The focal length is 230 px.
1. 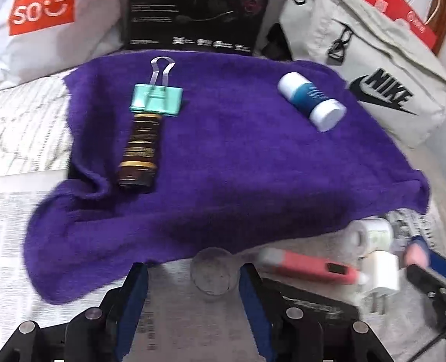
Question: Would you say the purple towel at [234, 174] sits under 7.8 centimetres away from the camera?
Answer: no

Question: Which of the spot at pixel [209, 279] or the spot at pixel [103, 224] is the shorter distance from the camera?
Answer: spot at pixel [103, 224]

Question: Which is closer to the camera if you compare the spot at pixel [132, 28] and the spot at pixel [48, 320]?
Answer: spot at pixel [48, 320]

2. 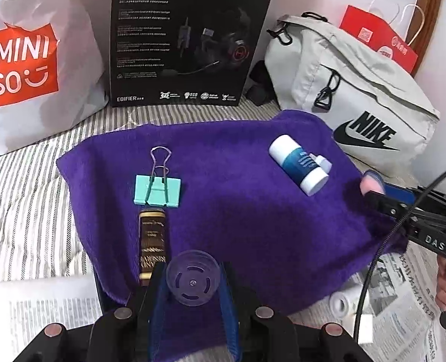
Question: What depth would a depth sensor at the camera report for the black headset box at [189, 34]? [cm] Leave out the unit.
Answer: 26.8

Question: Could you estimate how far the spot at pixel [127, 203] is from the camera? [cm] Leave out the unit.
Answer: 20.2

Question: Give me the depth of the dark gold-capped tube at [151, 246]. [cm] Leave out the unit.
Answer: 17.2

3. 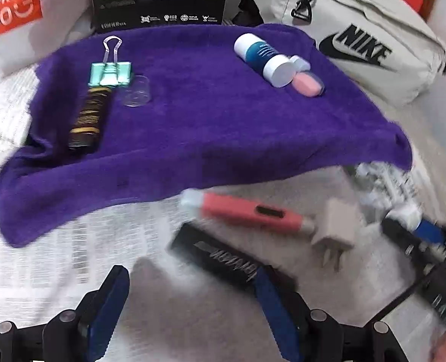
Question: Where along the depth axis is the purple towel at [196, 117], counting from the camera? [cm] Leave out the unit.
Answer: 19.0

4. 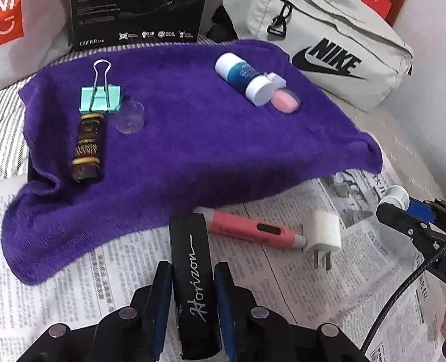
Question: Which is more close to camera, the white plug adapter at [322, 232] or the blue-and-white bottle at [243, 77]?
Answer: white plug adapter

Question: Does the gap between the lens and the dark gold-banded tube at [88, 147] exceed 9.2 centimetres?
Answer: yes

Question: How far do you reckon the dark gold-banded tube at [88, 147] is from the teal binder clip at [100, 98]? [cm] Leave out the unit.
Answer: 6.6

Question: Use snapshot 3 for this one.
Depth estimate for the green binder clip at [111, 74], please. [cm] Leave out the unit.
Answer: 19.5

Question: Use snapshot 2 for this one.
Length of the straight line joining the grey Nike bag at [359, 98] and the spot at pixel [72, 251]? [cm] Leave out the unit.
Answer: 43.0

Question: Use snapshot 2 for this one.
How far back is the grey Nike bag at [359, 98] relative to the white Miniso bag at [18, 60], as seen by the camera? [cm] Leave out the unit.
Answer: 17.8

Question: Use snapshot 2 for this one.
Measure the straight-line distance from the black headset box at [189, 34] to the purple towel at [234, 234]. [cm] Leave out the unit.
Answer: 26.1

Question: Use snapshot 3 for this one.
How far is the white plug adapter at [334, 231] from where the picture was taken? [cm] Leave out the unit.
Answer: 13.0

